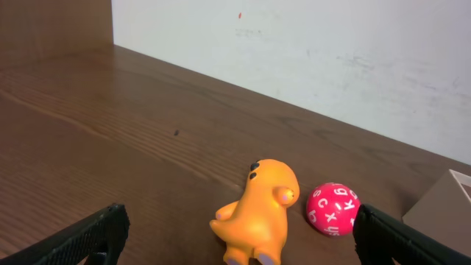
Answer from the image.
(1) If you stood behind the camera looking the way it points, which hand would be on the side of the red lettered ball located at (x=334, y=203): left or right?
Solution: Right.
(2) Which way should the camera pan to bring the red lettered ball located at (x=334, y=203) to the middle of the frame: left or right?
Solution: Right.
